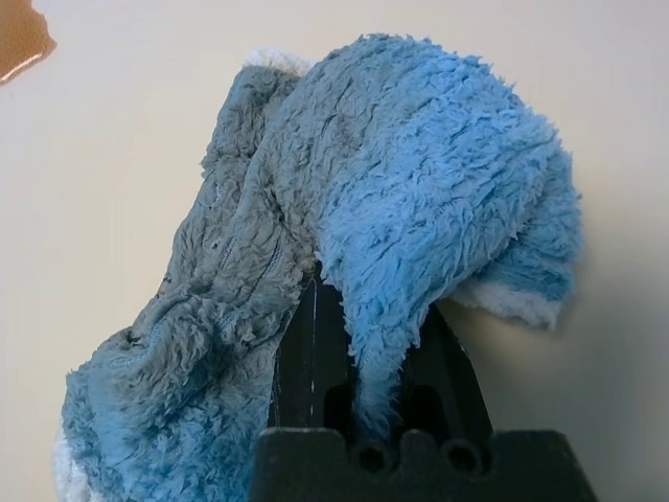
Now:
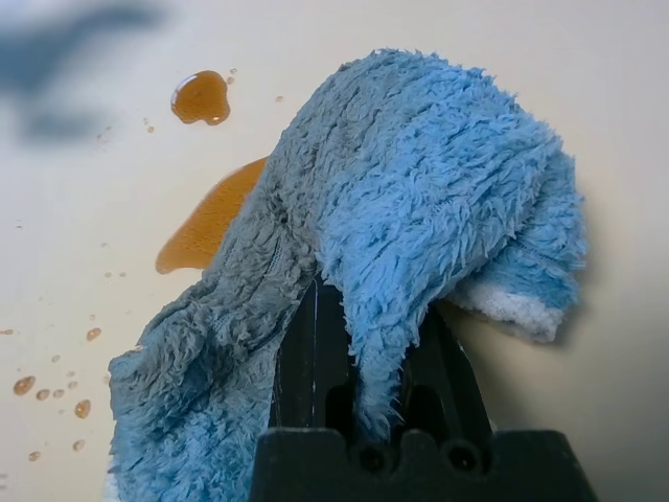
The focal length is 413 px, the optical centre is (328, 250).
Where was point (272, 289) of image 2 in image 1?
moved
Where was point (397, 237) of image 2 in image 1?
moved
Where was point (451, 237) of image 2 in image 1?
moved
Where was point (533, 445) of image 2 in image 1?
on the gripper
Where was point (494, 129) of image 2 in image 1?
moved
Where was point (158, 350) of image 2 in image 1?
moved
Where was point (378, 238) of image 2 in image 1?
moved
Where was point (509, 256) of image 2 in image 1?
moved
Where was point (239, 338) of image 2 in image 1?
moved
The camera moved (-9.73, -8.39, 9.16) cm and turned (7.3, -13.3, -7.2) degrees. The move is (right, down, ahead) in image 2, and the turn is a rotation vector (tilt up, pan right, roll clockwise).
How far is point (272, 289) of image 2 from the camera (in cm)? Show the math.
In image 1: it moved, so can't triangulate
Depth by eye ~ 11.5 cm
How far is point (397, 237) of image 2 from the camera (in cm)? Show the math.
In image 1: it moved, so can't triangulate
Depth by eye ~ 8.6 cm
